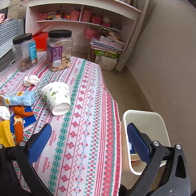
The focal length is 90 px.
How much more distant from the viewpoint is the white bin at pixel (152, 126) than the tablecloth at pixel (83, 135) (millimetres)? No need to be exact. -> 155 millimetres
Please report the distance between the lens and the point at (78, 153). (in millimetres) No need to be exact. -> 186 millimetres
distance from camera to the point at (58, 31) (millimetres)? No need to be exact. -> 258 millimetres
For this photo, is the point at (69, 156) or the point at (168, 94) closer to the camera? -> The point at (69, 156)
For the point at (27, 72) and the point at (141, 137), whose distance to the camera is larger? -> The point at (27, 72)
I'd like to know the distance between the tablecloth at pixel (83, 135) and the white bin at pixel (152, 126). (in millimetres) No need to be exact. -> 338 millimetres
